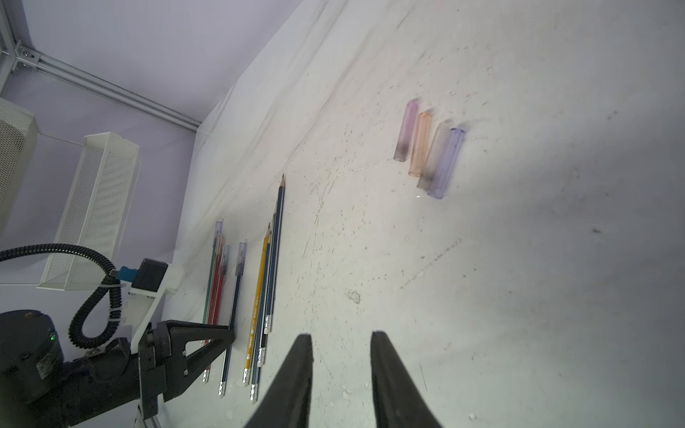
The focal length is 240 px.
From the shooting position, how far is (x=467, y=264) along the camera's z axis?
152 mm

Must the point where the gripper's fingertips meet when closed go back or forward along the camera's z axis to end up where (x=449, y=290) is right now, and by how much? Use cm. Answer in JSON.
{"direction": "forward", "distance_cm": 6.2}

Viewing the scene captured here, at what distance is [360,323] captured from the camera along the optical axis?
7.86 inches

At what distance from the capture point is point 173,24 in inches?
19.47

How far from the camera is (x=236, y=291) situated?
1.191ft

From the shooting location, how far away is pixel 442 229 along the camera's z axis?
0.168 meters

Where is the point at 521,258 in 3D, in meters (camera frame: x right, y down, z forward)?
(0.103, 0.026, 0.134)

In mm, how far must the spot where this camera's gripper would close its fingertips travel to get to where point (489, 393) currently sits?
102

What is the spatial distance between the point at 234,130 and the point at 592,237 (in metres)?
0.554

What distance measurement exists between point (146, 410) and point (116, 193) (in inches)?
19.77

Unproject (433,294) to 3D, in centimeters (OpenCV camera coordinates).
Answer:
(6.5, 5.5, 16.4)

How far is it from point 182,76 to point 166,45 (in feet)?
0.299

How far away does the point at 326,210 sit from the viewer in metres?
0.257

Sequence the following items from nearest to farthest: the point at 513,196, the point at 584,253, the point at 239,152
the point at 584,253 → the point at 513,196 → the point at 239,152

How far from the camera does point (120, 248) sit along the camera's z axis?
65.5 centimetres

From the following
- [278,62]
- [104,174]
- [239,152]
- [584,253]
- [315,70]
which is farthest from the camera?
[104,174]

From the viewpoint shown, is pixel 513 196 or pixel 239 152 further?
pixel 239 152

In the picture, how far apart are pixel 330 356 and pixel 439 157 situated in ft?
0.595

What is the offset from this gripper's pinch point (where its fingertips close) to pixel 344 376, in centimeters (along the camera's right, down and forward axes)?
(0.4, 8.0, 10.6)

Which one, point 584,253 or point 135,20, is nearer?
point 584,253

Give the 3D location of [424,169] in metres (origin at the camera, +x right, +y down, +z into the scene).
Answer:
(0.065, -0.027, 0.179)

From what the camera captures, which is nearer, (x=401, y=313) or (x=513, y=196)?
(x=513, y=196)

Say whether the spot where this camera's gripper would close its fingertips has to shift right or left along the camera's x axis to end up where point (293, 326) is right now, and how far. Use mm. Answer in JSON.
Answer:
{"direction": "left", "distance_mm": 48}

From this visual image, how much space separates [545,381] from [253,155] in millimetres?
427

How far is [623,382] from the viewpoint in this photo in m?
0.102

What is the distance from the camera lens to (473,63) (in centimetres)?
17.5

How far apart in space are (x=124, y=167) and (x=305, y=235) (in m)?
0.571
